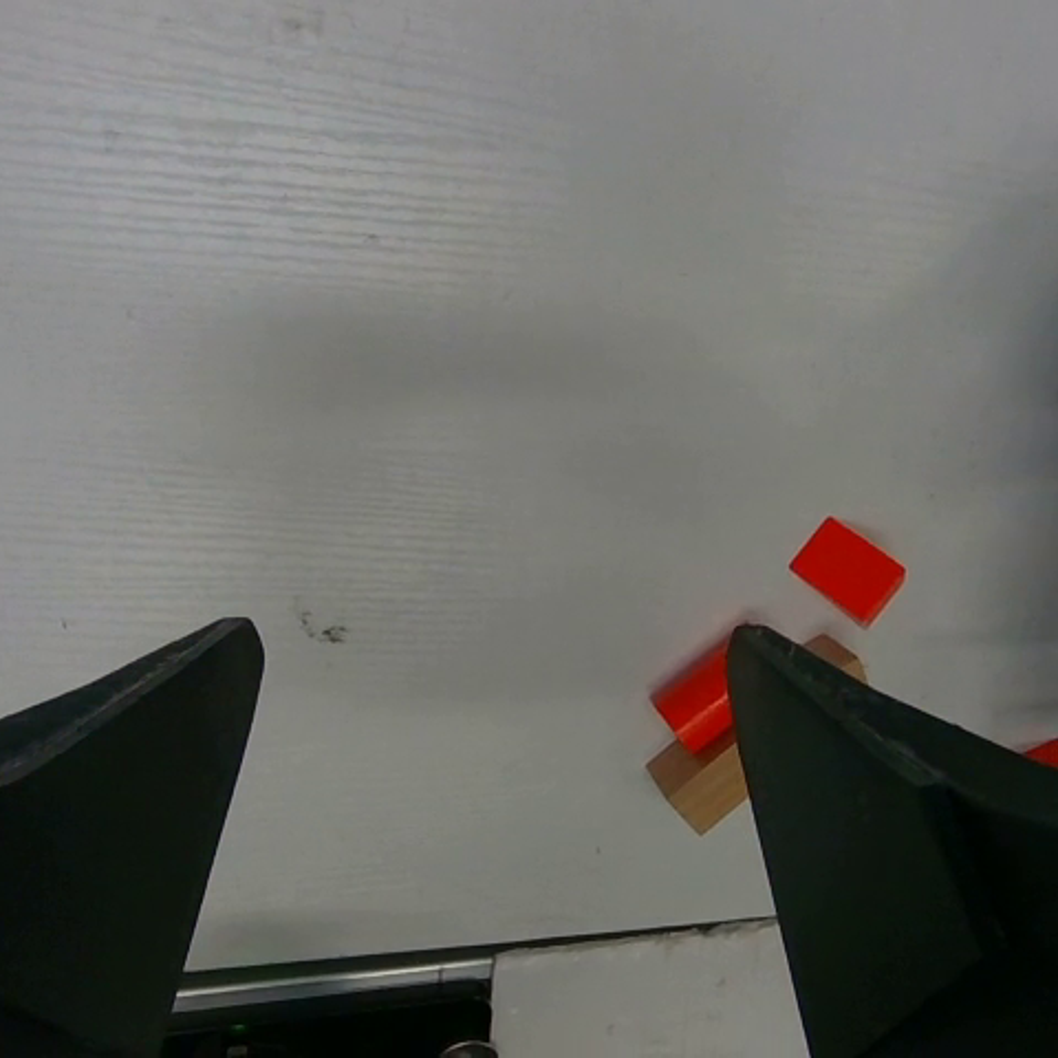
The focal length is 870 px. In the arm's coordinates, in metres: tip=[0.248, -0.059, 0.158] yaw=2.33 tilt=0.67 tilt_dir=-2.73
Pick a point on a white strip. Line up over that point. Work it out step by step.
White strip: pixel (624, 1001)
Where the gripper would land: (396, 482)
Error right in the image ≈ 0.090 m
Error up in the image ≈ -0.235 m
Image right, in the arm's axes = (cos(yaw), sin(yaw)) = (cos(2.33), sin(2.33)) = (-0.688, 0.725)
Image up, in the arm's axes = (-sin(yaw), cos(yaw)) = (-0.725, -0.688)
Move = error right × image right + error up × image up = 0.090 × (-0.688, 0.725) + (-0.235) × (-0.725, -0.688) = (0.108, 0.227) m
New position = tip + move = (0.248, -0.059) + (0.108, 0.227) = (0.356, 0.168) m
Length of the move = √(0.108² + 0.227²) = 0.251 m
Already lined up (within 0.02 m)? 0.251 ≥ 0.02, so no
